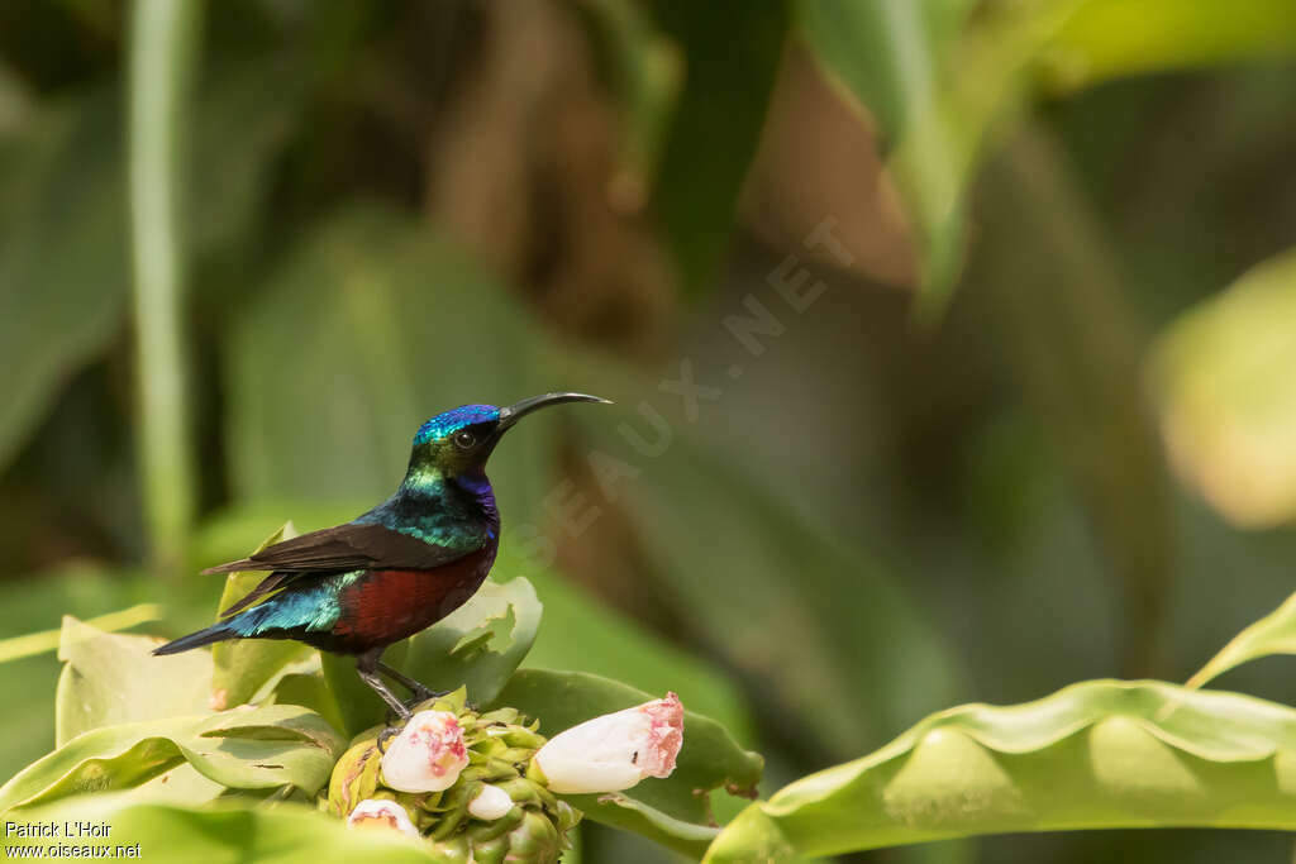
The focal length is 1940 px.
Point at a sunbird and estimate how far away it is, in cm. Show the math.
Pixel: (386, 555)
Endpoints: (157, 653), (596, 396)
Size in the image = √((596 − 157)² + (653 − 396)²) = 509 px
Real size ≈ 13.4 cm
Distance from the camera = focal length × real size ÷ size in the image = 1940 × 13.4 ÷ 509 = 51.1 cm
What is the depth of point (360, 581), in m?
0.507
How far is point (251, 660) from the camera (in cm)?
53.7
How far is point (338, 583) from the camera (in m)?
0.507
